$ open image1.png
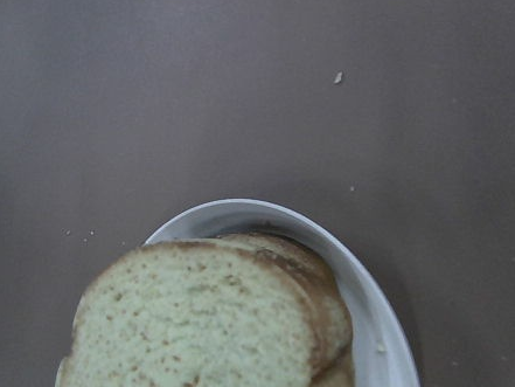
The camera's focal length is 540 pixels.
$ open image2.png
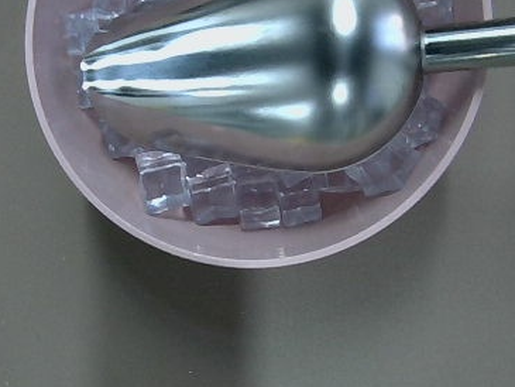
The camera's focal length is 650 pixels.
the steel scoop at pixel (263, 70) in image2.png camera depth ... 267 mm
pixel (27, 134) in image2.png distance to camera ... 386 mm
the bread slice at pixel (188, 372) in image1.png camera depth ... 160 mm
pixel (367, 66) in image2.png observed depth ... 259 mm
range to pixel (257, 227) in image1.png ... 285 mm
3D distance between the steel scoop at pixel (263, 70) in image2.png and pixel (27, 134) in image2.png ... 184 mm
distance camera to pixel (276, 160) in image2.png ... 285 mm
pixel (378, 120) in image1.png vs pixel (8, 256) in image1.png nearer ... Pixel (378, 120) in image1.png
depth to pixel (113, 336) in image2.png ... 376 mm
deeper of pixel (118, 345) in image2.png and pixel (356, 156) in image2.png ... Pixel (118, 345) in image2.png
